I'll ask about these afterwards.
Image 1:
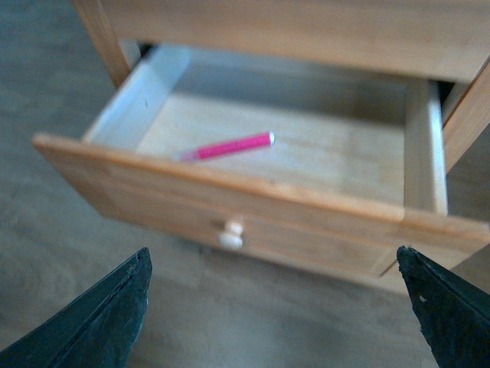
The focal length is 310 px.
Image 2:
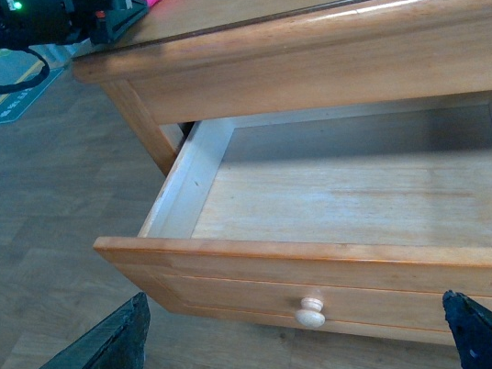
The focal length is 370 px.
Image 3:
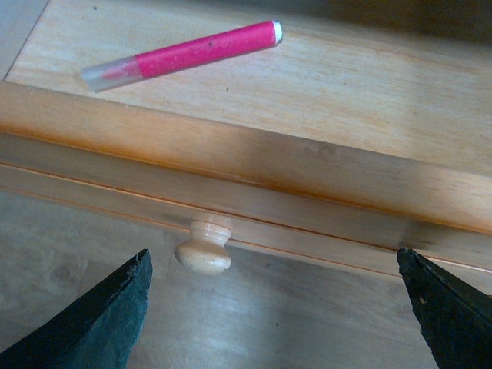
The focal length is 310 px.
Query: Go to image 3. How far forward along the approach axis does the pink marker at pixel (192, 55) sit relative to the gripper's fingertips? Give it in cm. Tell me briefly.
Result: That'd be 10.9 centimetres.
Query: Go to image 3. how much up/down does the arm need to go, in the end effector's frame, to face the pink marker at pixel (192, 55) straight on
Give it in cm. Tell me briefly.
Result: Looks like 4.9 centimetres up.
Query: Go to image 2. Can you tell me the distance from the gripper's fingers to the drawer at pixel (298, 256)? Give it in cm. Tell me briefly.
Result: approx 15.2 centimetres
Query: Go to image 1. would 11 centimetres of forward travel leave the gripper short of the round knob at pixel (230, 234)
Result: Yes.
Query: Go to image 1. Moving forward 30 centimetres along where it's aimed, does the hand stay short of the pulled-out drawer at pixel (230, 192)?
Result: No.
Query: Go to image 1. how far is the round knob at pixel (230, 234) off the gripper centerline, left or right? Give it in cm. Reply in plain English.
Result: For the round knob at pixel (230, 234): 2.3 centimetres to the left.
